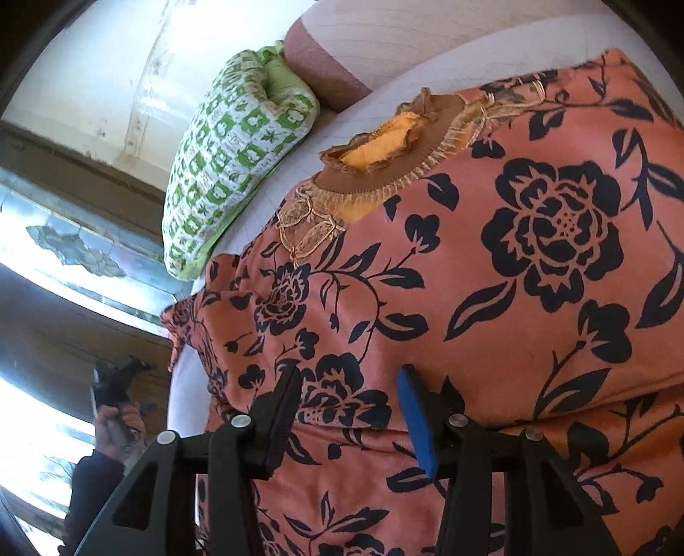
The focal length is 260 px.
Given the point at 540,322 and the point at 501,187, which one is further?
the point at 501,187

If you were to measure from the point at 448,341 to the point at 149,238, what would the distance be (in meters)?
1.182

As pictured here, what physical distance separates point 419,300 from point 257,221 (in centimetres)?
34.7

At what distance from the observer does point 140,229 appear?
0.828m

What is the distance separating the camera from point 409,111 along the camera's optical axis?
187 millimetres

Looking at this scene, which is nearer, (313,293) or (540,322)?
(540,322)

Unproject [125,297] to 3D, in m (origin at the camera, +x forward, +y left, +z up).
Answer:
(0.755, 0.860, 0.009)

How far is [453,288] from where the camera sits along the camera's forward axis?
0.119 m

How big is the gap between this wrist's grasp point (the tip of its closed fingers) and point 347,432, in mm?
33

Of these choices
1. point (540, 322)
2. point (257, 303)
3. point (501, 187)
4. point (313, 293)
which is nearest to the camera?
point (540, 322)

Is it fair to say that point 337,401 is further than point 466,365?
Yes

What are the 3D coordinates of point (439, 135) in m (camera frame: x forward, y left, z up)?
(0.154, -0.067, 0.118)

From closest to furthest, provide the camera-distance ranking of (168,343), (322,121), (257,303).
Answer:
(257,303) < (322,121) < (168,343)

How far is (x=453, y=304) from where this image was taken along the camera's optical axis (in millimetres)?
117

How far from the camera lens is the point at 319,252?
0.677 ft

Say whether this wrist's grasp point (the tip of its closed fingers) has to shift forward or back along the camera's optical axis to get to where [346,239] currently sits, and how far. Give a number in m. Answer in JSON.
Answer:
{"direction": "forward", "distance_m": 0.058}

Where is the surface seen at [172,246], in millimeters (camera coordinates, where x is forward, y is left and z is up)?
(480, 384, 119)

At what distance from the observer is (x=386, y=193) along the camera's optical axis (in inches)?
7.15

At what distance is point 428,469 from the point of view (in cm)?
6.6

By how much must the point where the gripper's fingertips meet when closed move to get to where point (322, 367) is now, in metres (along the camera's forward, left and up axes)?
(0.029, 0.016, -0.005)

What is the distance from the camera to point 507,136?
0.361ft

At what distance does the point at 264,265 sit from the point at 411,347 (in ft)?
0.647

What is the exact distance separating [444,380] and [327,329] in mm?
85

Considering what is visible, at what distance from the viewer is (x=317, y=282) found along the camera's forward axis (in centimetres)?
19.1

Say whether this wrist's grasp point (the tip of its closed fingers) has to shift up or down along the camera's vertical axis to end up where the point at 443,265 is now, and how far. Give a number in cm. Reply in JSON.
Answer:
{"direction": "up", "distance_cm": 5.4}

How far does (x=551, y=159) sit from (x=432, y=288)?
9.7 centimetres

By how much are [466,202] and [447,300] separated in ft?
0.184
